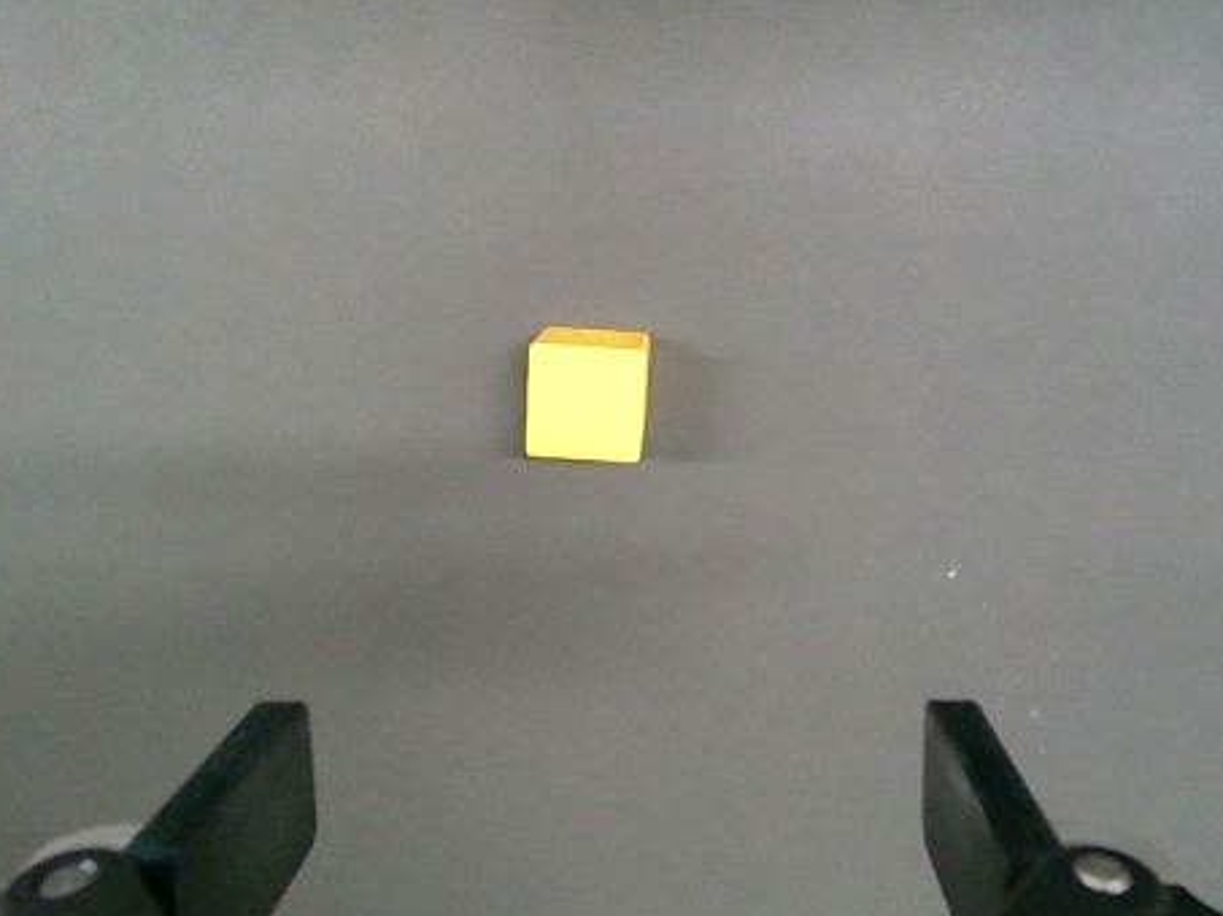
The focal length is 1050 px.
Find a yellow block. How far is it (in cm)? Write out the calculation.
Position in the image: (584, 371)
Endpoints: (527, 391), (646, 397)
Apparent size = √((646 - 527)² + (397 - 391)²) = 119 px
True size ≈ 4.9 cm
Depth = focal length × true size / apparent size = 1050 × 4.9 / 119 = 43.2 cm
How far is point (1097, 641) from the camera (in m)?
0.513
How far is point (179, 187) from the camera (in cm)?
47.6
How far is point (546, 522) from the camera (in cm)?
50.2
